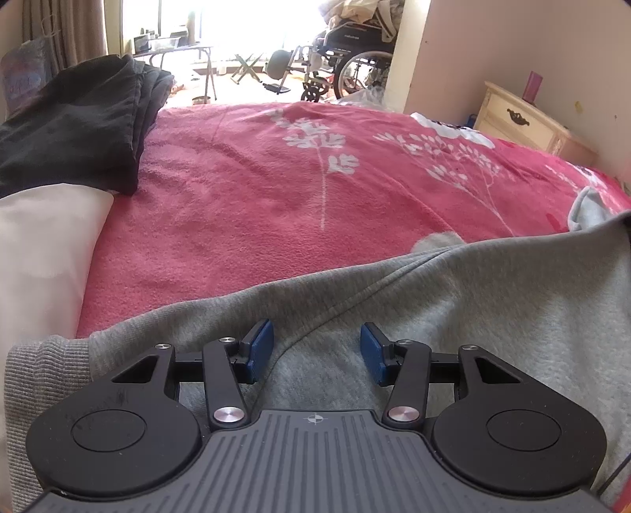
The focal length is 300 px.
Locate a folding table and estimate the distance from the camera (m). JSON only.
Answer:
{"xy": [187, 48], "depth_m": 1.181}

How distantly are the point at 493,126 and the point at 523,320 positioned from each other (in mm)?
1380

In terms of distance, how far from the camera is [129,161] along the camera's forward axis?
21.1cm

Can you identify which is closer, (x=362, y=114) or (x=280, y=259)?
(x=280, y=259)

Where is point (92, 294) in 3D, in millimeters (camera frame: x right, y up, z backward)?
(-157, -24, -164)

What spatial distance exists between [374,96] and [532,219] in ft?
4.961

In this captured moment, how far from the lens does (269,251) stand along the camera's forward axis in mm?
211

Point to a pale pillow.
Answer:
(43, 253)

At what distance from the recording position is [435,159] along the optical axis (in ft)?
1.148

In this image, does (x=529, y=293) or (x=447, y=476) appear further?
(x=529, y=293)

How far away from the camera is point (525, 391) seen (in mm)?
61

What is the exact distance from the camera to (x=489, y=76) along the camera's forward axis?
1.169m

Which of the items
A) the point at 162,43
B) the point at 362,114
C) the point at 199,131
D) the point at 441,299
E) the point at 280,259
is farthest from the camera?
the point at 162,43

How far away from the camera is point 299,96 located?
1.799 meters

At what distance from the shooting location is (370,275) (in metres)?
0.178

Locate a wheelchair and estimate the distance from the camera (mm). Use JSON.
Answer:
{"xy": [347, 55], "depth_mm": 1459}

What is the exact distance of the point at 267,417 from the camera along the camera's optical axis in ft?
0.206

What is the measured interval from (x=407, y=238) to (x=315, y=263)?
0.085 metres

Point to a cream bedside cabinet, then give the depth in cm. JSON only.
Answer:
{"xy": [525, 122], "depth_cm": 95.6}

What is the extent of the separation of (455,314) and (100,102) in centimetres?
39.1

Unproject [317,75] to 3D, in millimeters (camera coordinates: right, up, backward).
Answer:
(10, 1236, -1715)

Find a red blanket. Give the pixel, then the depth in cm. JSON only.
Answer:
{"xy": [256, 205], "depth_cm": 24.4}
